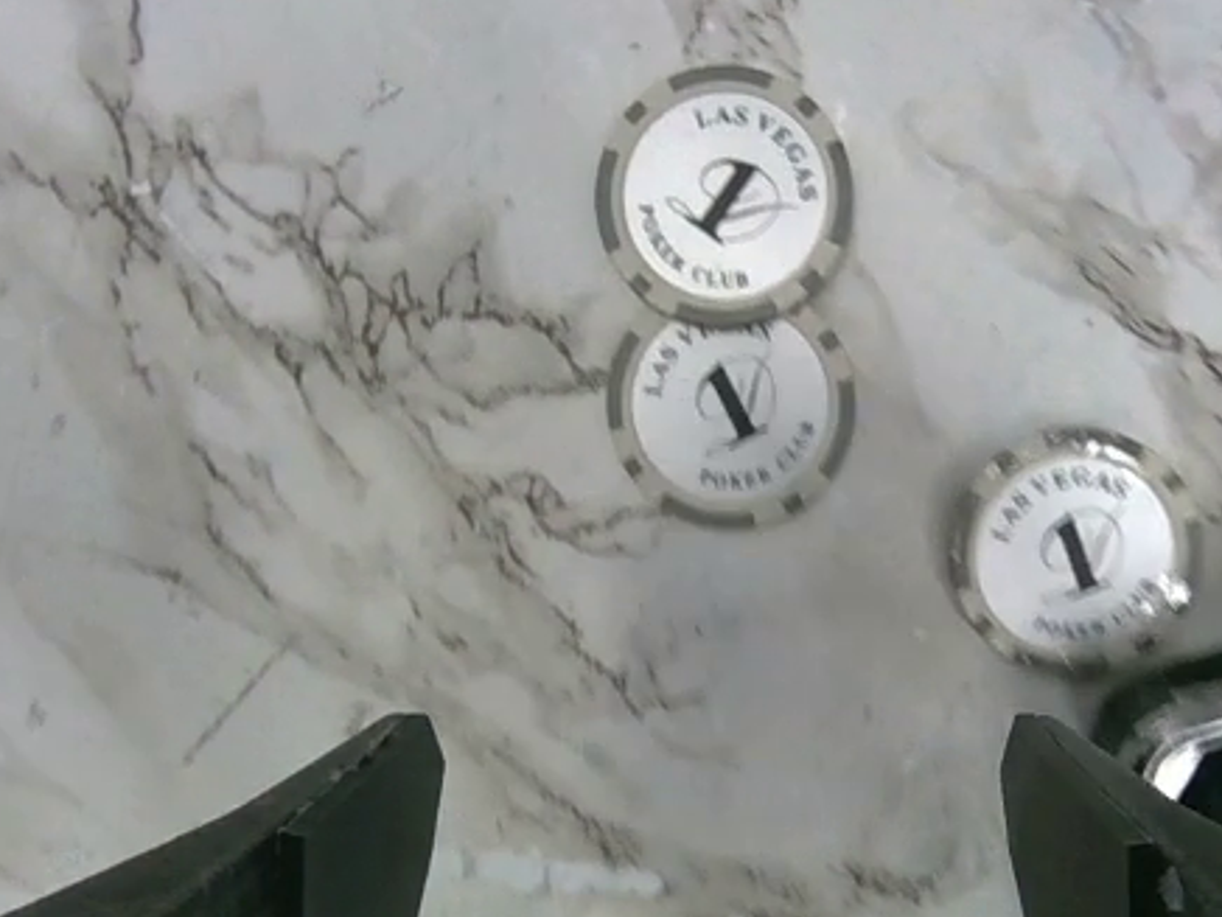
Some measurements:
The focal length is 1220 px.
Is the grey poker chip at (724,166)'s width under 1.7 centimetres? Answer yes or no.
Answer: no
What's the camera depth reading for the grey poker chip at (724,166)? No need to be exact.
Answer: about 19 centimetres
